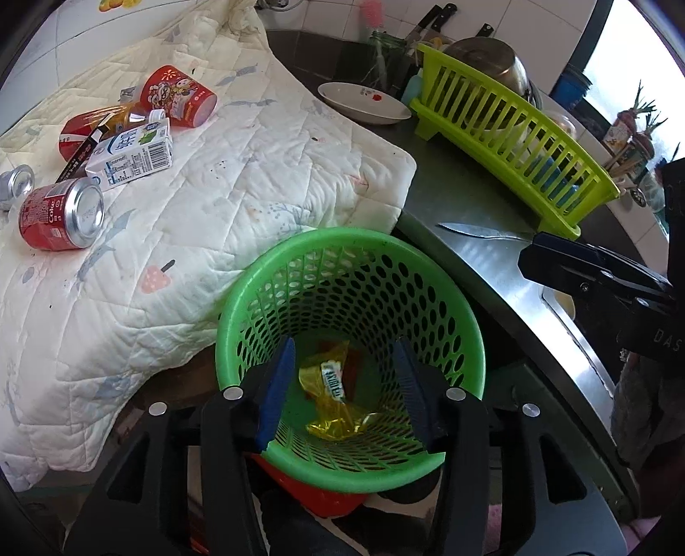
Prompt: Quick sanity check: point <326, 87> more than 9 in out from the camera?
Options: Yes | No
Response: Yes

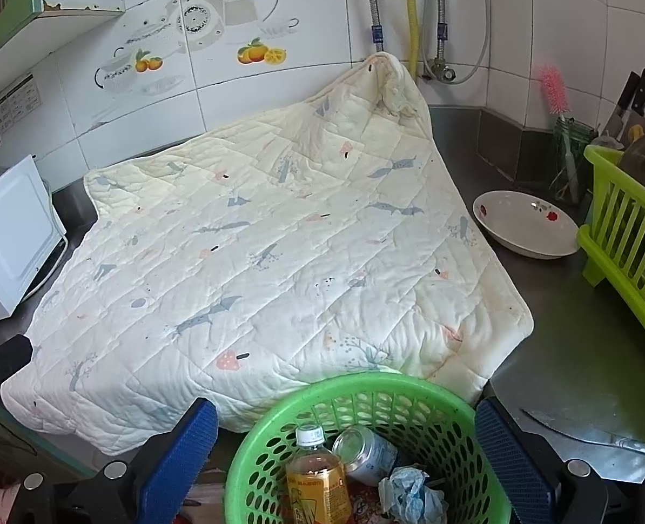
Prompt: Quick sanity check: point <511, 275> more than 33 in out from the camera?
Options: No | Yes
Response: No

